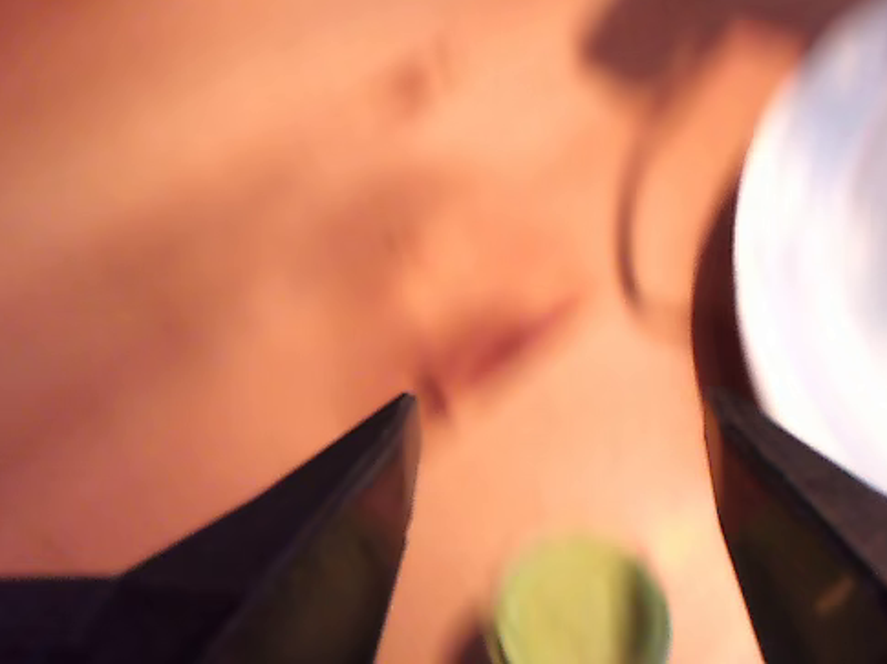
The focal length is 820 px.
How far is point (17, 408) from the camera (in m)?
0.18
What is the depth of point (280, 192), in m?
0.22
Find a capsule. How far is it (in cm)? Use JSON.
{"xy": [578, 610], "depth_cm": 13.1}
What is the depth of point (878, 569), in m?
0.08
